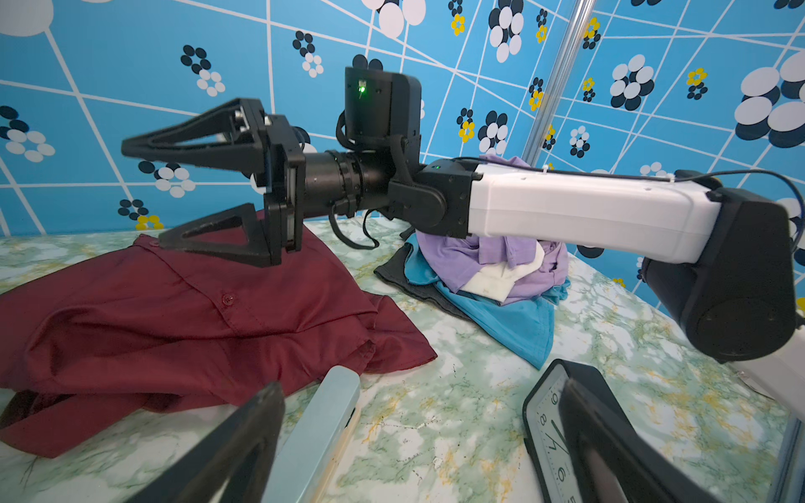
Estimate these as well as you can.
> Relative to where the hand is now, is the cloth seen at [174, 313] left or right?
From what I can see, left.
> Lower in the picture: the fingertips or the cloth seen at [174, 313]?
In the picture, the fingertips appear lower than the cloth seen at [174, 313].
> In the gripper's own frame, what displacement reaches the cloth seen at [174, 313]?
You'd move 23.6 centimeters left, 10.0 centimeters down and 15.5 centimeters forward.
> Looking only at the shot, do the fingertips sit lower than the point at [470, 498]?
No.
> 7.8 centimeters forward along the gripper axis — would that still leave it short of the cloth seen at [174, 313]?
yes
